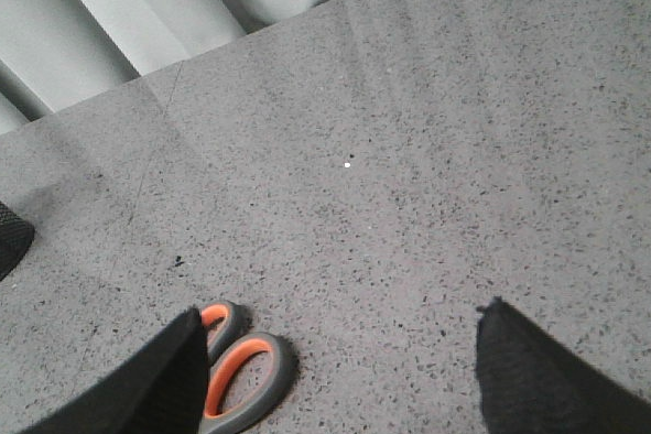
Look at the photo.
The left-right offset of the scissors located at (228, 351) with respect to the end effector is 5.8 cm left.
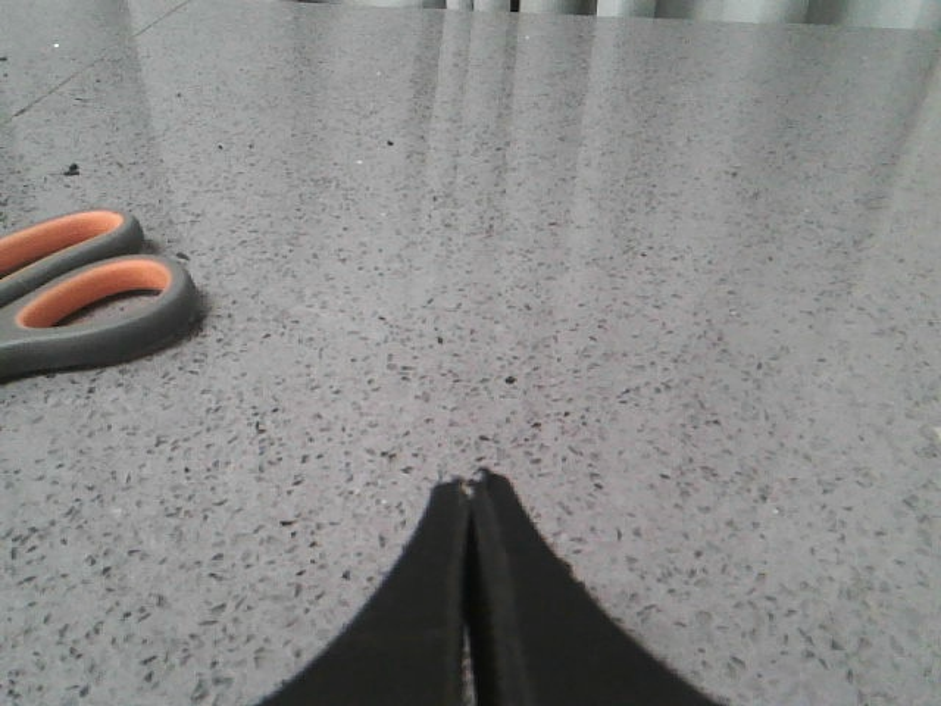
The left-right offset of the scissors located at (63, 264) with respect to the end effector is 12.7 cm left.
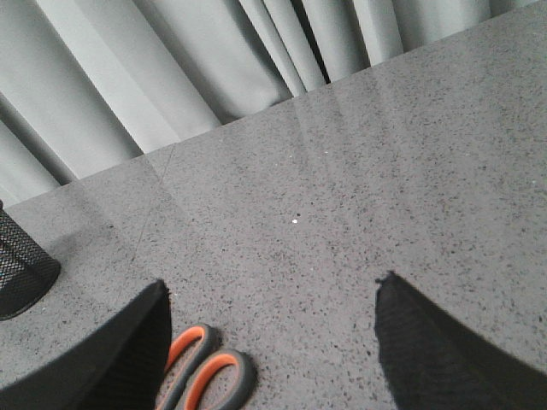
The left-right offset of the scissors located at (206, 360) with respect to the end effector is 4.5 cm left.
